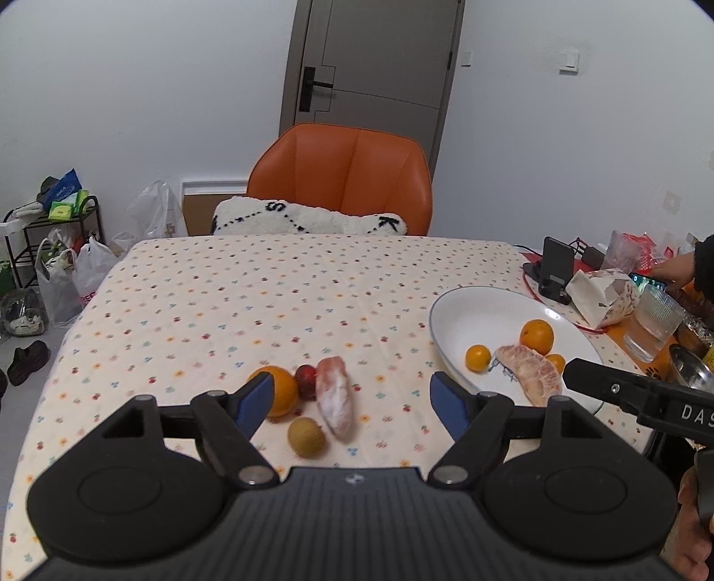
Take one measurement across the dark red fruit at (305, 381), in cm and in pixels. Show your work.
Real span: about 3.0 cm
Edge pixels: (304, 401), (306, 364)
Span in pixels = sqrt((306 - 304)^2 + (401 - 364)^2) = 37 px
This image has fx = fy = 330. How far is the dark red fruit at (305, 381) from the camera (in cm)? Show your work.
Distance from the camera = focal length * real span / span in pixels = 330 * 3.0 / 37 = 26.8 cm
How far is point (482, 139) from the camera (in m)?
1.375
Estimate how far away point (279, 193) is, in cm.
82.7
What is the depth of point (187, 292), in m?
0.359
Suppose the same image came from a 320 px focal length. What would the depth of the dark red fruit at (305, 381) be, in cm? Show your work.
Distance from the camera = focal length * real span / span in pixels = 320 * 3.0 / 37 = 25.9 cm
